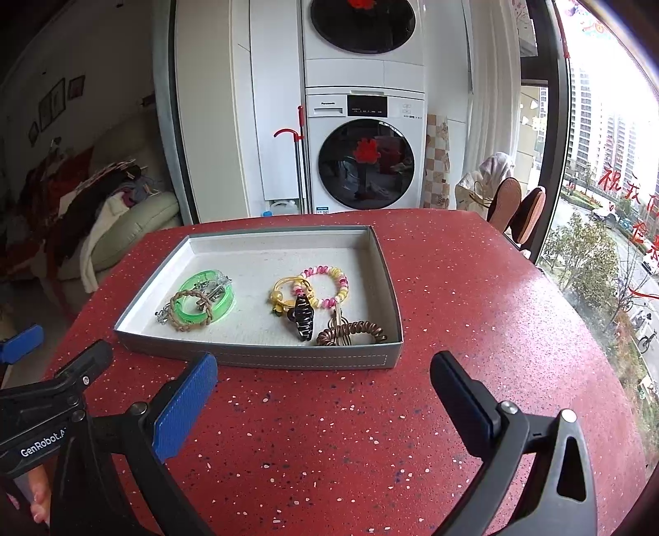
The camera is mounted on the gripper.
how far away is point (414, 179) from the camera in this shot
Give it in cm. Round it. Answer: 120
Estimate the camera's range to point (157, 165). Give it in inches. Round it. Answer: 43
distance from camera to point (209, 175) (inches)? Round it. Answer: 37
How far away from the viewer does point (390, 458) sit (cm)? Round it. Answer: 14
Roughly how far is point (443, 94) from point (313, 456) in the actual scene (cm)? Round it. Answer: 163
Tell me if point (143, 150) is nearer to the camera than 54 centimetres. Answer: No
